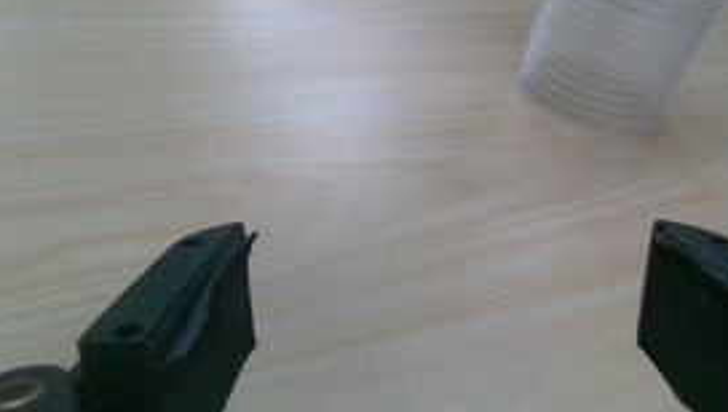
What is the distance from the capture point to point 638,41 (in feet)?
0.736

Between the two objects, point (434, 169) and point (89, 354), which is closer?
point (89, 354)

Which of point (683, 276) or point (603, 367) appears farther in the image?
point (603, 367)

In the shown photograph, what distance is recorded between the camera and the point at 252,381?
0.466 ft

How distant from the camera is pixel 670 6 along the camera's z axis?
0.706 feet

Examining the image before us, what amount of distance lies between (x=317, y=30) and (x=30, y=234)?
0.533 feet

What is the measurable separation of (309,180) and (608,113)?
0.135 m

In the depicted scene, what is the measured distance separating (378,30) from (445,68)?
0.042 metres

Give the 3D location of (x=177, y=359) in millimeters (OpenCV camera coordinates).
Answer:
(-22, 18, 69)

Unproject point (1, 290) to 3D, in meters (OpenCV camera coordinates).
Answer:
(-0.092, 0.022, 0.151)

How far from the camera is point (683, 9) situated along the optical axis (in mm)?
217

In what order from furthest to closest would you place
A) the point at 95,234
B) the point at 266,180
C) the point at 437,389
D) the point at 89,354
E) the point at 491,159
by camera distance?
the point at 491,159 → the point at 266,180 → the point at 95,234 → the point at 437,389 → the point at 89,354

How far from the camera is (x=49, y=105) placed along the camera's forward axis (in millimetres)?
209

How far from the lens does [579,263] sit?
188mm

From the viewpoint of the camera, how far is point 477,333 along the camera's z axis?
6.36 inches

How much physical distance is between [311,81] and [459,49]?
0.085m

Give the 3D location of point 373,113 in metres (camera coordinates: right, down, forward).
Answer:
(0.004, -0.037, 0.235)

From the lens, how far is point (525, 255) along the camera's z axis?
0.614 feet

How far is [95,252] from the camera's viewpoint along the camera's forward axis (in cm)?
16.4

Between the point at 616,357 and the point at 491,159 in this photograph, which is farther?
the point at 491,159

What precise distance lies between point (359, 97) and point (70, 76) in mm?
110

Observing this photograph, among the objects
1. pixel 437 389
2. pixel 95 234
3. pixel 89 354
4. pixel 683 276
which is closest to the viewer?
pixel 89 354

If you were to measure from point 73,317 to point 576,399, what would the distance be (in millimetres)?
131
